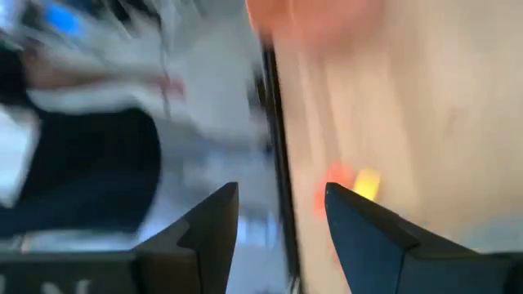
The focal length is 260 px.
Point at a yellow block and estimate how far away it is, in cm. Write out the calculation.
Location: (365, 188)
Edge pixels: (355, 179), (378, 187)
Apparent span = sqrt((378 - 355)^2 + (187 - 179)^2) = 24 px
Actual span ≈ 3.1 cm
Depth = focal length * actual span / apparent span = 260 * 3.1 / 24 = 33.6 cm
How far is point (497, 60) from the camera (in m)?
0.281
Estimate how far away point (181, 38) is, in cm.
210.2
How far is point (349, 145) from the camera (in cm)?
38.0
